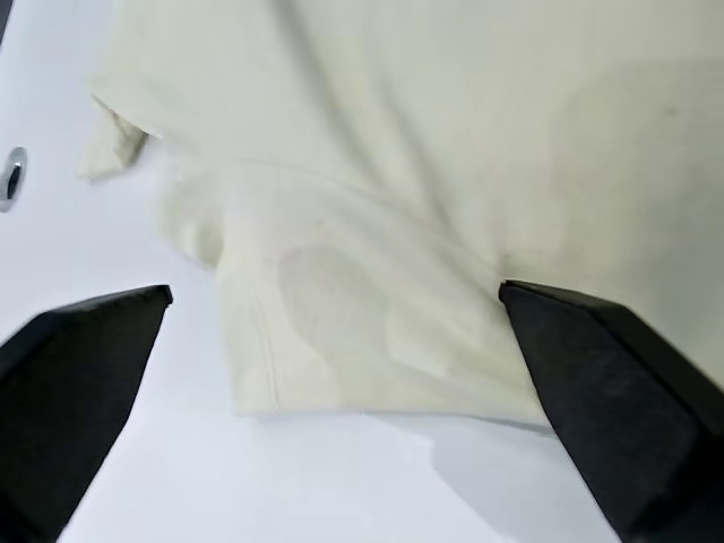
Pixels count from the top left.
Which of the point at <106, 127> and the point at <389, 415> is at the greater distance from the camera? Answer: The point at <106, 127>
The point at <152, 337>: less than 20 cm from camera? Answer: Yes
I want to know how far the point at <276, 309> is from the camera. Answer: 13 cm
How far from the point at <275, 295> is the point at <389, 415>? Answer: 6 cm
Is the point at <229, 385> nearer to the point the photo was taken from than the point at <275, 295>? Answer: No
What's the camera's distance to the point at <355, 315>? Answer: 11 cm
